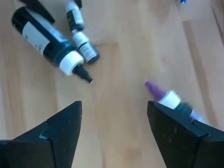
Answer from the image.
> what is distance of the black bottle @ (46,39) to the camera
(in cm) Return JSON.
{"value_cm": 16.7}
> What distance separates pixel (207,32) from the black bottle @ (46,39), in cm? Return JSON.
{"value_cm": 20.3}
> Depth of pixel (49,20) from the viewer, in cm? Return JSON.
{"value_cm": 18.4}
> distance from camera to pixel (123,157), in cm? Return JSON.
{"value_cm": 18.3}
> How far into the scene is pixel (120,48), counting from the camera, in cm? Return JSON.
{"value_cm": 20.1}
